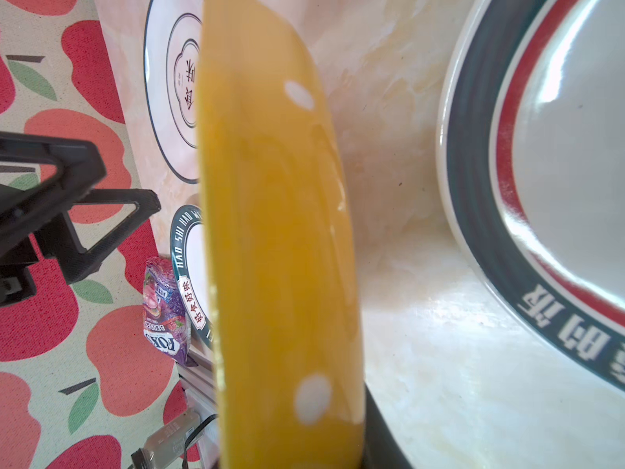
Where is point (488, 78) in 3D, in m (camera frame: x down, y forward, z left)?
(-0.060, 0.106, -0.072)

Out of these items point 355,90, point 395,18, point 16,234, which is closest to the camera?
point 16,234

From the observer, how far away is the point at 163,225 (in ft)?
1.416

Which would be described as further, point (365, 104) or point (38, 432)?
point (38, 432)

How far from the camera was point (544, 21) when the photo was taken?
94 mm

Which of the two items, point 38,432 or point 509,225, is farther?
point 38,432

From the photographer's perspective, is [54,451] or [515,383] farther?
[54,451]

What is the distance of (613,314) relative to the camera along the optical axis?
0.340ft

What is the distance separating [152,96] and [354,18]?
28.3 cm

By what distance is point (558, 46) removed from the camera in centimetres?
9.9

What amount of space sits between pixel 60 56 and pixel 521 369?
72.2 centimetres

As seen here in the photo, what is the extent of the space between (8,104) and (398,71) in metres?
0.593

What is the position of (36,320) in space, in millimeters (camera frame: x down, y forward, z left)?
(125, 411, 430)

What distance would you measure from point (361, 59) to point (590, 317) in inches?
6.11

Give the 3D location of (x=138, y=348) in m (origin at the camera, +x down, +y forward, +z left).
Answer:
(0.204, 0.509, 0.333)

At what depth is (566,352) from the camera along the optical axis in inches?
4.19

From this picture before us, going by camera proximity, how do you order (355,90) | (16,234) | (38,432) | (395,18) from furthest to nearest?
(38,432), (355,90), (395,18), (16,234)

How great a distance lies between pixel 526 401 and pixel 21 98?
69.6cm

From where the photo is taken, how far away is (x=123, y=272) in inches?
19.53

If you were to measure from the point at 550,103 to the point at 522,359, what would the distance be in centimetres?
11.0

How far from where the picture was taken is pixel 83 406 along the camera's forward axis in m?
0.448

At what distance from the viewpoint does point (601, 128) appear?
97 mm

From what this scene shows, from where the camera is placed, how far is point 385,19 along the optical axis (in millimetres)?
136
